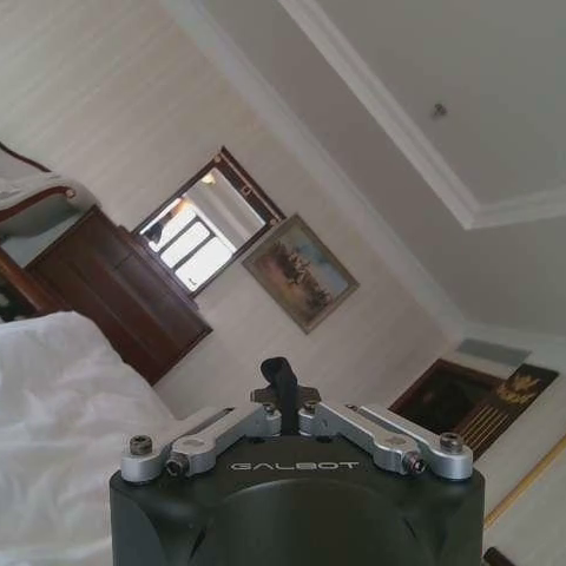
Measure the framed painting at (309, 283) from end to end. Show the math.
True size ≈ 81.0 cm
Endpoints: (267, 237), (333, 309)
Apparent size = √((333 - 267)² + (309 - 237)²) = 98 px
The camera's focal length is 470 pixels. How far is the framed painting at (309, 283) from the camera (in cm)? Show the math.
Distance from the camera = focal length × true size / apparent size = 470 × 81.0 / 98 = 388.5 cm
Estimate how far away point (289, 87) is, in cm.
344.9
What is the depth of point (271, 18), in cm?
293.5
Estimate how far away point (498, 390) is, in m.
3.101
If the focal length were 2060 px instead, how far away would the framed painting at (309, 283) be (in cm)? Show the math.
Distance from the camera = focal length × true size / apparent size = 2060 × 81.0 / 98 = 1702.7 cm
